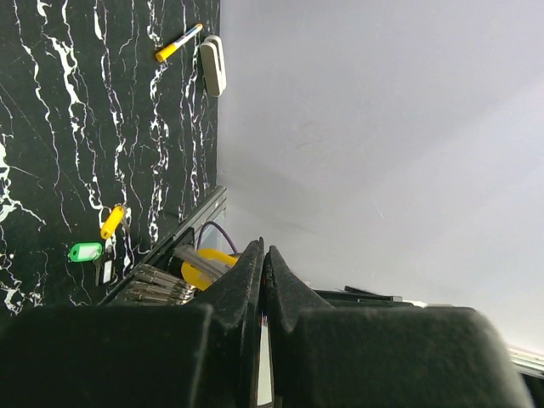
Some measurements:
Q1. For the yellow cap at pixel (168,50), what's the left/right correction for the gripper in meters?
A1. 0.141 metres to the left

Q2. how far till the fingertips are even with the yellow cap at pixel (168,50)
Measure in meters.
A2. 0.394 metres

